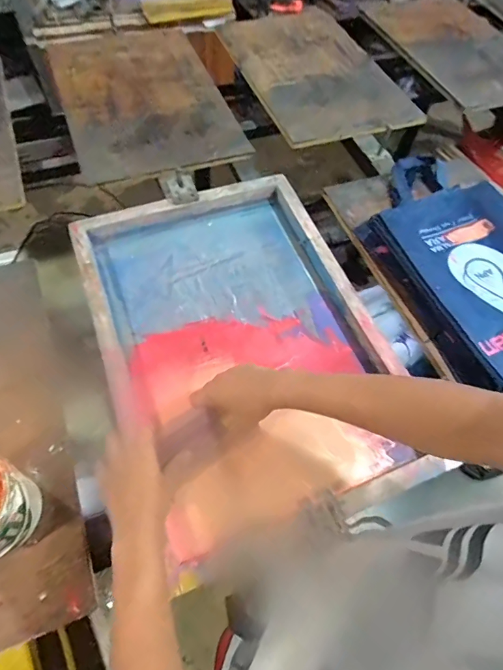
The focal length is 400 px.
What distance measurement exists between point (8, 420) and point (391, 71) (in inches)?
63.01

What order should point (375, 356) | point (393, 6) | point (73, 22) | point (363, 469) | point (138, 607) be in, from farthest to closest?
point (73, 22), point (393, 6), point (375, 356), point (363, 469), point (138, 607)

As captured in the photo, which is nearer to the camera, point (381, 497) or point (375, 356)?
point (381, 497)

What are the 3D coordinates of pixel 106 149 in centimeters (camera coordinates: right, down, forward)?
(-34.1, -43.6, 93.0)

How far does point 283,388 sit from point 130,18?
82.93 inches

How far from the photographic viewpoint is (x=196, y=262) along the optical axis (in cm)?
77.4

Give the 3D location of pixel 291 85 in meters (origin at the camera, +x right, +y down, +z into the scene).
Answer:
(0.110, -0.685, 1.084)

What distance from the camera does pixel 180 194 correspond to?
2.680 feet

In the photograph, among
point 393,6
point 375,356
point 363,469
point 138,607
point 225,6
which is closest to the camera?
point 138,607

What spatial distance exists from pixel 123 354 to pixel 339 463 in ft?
1.268

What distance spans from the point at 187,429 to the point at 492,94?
1.322m

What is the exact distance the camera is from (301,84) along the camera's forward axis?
109.5 cm

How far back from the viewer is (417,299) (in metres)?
0.728

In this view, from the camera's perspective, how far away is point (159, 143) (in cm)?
97.7

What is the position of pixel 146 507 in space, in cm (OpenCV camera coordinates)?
(-12.0, 19.7, 45.1)

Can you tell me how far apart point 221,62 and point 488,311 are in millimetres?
1819

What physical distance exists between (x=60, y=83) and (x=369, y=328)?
1.084 meters

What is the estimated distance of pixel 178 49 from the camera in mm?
1148

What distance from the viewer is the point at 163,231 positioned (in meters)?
0.793

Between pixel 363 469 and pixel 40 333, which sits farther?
pixel 40 333

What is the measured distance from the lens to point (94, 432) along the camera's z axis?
0.624 m

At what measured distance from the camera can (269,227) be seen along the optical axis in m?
0.828

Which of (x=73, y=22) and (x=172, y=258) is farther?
(x=73, y=22)
